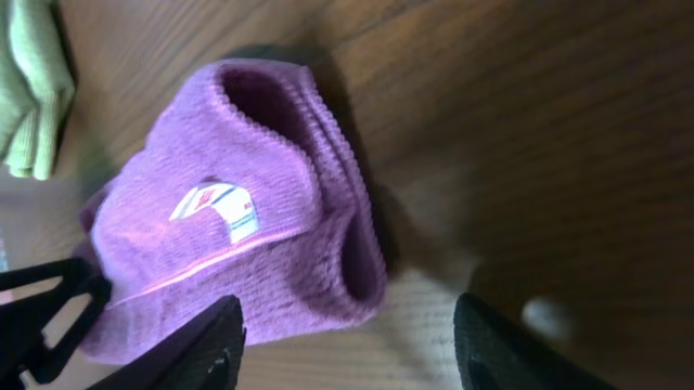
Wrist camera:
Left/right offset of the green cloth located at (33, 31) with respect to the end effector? 25.8 cm to the left
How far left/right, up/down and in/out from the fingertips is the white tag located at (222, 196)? 4.8 cm to the left / 1.2 cm up / 5.4 cm forward
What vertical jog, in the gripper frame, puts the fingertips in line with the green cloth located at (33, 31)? 7.3 cm up
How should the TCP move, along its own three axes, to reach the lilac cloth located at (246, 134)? 3.2 cm to the left / 4.1 cm up / 4.1 cm forward
